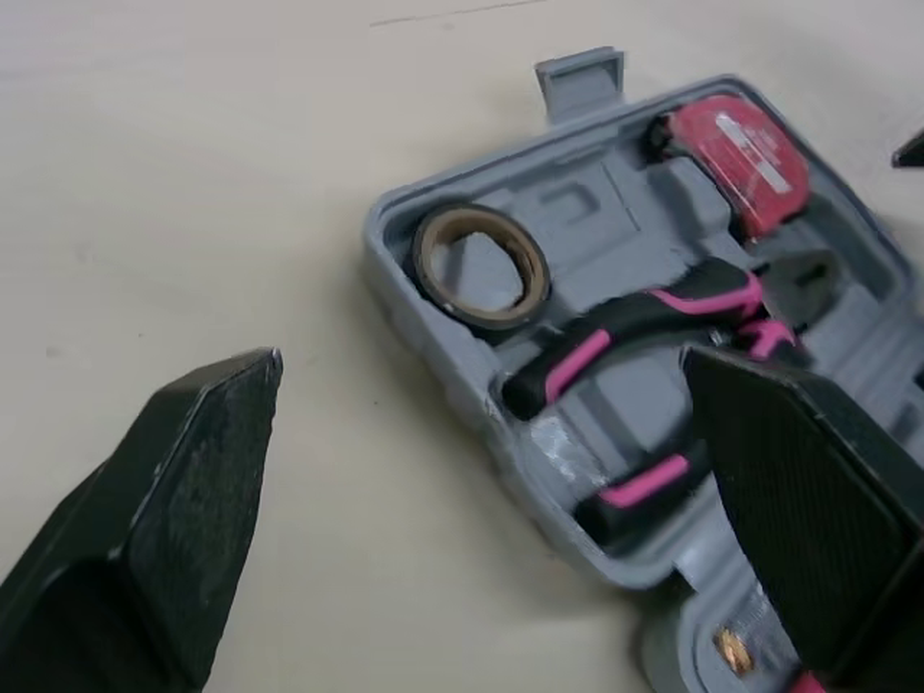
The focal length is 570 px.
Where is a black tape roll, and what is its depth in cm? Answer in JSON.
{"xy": [448, 224], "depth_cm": 17.0}
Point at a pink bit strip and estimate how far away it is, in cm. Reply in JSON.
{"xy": [633, 491], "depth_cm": 14.9}
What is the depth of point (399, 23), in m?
0.22
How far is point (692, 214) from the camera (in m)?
0.20
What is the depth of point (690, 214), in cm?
19.9
